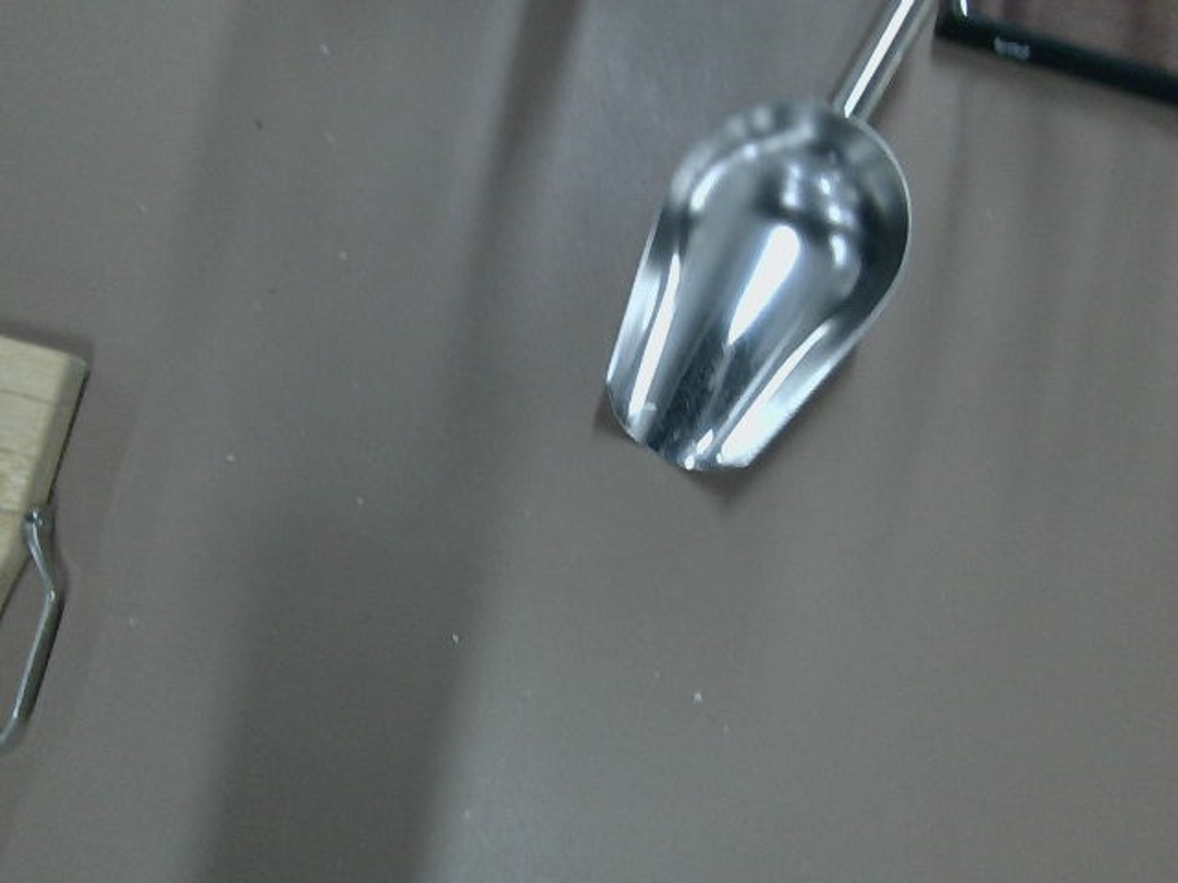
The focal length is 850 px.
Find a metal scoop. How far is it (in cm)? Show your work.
Location: (779, 238)
Edges: (675, 180), (898, 271)
Apparent size = sqrt((898 - 675)^2 + (271 - 180)^2) = 241 px
Actual size ≈ 9.7 cm
Distance from the camera = focal length * actual size / apparent size = 850 * 9.7 / 241 = 34.2 cm
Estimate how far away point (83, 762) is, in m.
0.338
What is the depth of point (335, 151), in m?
0.368
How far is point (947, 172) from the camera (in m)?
0.383
